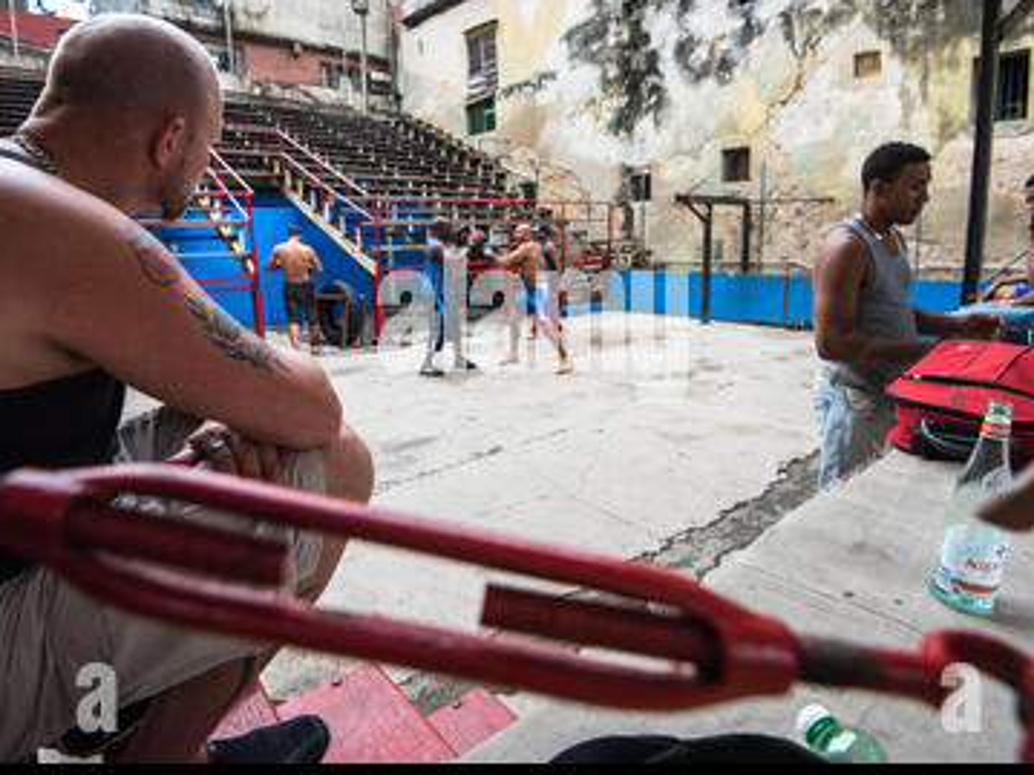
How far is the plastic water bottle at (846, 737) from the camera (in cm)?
103.6
